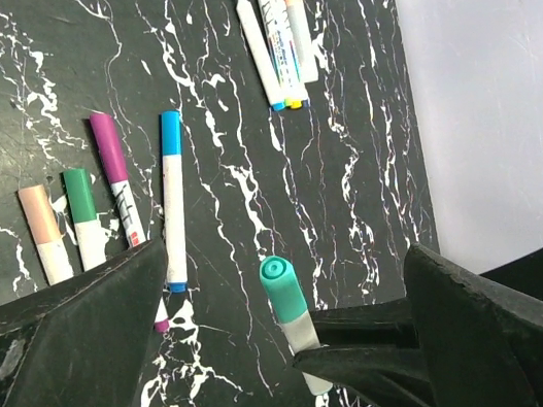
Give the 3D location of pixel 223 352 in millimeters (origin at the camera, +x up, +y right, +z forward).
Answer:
(-114, -37, 311)

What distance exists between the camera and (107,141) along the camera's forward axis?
24.1 cm

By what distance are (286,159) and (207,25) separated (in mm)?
134

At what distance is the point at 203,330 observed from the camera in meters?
0.299

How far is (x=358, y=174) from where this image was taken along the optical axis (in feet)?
1.567

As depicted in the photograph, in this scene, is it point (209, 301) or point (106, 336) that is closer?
point (106, 336)

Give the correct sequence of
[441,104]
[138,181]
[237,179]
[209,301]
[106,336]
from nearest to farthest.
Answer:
[106,336] → [138,181] → [209,301] → [237,179] → [441,104]

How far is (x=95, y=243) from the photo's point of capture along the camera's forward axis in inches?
9.20

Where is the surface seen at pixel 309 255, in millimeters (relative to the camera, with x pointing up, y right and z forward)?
(-51, 38, 399)

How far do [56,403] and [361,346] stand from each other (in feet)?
0.399

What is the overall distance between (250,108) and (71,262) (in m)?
0.189

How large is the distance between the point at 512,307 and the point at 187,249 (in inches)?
9.26

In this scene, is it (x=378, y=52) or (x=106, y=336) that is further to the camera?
(x=378, y=52)

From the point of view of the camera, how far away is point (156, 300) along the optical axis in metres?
0.143

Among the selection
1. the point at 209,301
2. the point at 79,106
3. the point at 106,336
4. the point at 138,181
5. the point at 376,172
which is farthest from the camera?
the point at 376,172

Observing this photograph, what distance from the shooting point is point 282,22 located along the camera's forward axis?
1.214ft

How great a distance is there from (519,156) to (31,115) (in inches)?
24.44

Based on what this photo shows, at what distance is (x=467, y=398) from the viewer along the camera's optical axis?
0.095 meters

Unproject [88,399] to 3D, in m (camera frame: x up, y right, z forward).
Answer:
(-0.046, -0.043, 0.095)

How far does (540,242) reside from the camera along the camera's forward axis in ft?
1.983

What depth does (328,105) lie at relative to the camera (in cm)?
43.8

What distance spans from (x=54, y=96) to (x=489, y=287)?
0.234m

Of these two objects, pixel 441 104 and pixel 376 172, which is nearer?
pixel 376 172
